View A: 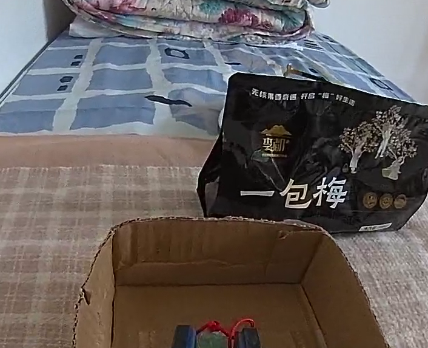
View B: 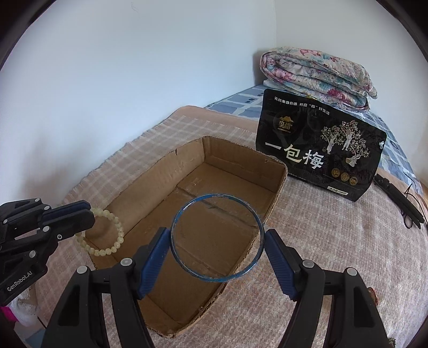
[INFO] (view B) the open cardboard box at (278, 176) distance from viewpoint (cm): 24.0
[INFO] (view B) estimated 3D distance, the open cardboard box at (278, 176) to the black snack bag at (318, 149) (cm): 9.4
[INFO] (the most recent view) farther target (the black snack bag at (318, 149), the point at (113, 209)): black snack bag at (318, 149)
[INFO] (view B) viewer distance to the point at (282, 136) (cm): 26.1
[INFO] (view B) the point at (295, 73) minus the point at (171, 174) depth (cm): 44.1
